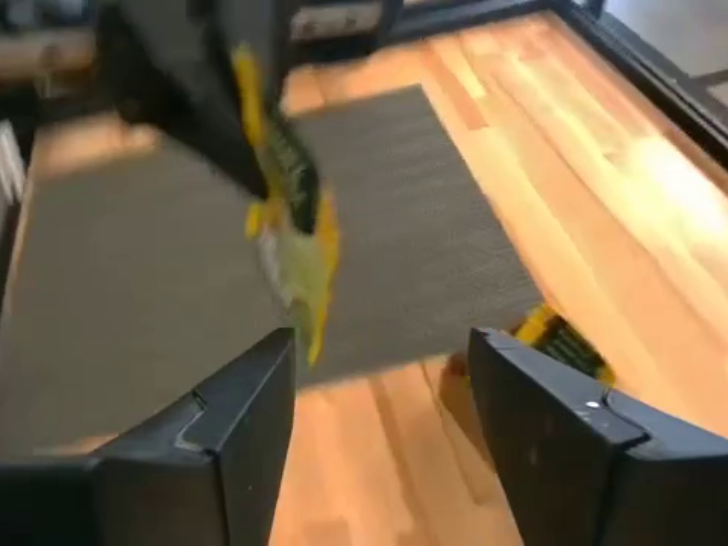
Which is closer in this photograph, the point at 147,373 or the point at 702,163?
the point at 147,373

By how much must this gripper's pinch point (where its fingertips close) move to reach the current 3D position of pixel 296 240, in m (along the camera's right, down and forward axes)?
(-0.027, -0.028, 0.042)

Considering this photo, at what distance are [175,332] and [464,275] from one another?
0.871ft

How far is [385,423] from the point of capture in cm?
37.9

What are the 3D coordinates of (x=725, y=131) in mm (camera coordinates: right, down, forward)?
(372, -146, 520)

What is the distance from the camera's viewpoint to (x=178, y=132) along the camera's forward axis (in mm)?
179

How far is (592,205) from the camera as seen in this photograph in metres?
0.491

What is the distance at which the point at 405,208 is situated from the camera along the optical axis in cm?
50.5

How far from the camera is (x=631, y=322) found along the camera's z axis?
416mm

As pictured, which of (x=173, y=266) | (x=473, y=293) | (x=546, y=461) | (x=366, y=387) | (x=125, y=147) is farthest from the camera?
(x=125, y=147)

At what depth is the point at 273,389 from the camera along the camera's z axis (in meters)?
0.082

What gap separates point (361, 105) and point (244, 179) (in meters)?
0.484

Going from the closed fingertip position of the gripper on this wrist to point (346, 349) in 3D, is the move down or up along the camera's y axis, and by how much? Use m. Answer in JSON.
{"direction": "down", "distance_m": 0.046}

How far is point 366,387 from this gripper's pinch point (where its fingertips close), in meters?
0.297

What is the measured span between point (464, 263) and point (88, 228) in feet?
1.295

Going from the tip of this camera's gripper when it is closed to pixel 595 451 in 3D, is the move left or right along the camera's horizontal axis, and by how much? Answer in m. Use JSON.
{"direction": "right", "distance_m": 0.024}

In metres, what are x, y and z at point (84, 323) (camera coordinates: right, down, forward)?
(-0.260, 0.047, 0.449)

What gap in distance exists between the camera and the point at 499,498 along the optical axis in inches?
13.55

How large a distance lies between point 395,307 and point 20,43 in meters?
0.330

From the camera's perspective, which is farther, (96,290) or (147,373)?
(96,290)

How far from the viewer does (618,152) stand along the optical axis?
530 millimetres

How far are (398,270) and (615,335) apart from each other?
0.617 ft

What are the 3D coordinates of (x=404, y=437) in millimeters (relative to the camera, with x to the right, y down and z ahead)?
(30, 123, 372)

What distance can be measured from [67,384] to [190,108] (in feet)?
1.155

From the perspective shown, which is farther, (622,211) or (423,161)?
(423,161)

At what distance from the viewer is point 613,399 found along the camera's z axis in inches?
2.93

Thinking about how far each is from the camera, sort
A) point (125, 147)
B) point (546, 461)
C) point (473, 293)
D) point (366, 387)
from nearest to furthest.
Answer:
1. point (546, 461)
2. point (366, 387)
3. point (473, 293)
4. point (125, 147)
